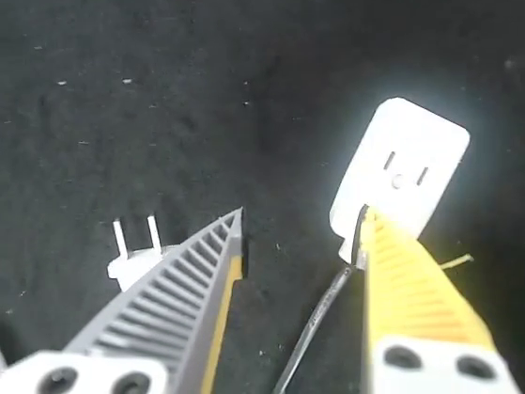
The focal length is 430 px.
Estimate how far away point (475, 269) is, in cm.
16.0
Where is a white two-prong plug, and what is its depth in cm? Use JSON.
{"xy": [132, 254], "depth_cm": 16.7}
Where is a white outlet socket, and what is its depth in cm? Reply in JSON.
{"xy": [404, 164], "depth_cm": 15.9}
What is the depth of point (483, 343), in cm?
7.9
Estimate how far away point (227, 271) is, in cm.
10.7
